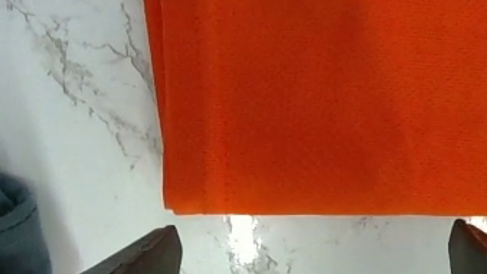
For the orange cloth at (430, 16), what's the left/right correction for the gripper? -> 3.5 centimeters to the right
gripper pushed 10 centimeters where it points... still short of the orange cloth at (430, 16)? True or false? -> false
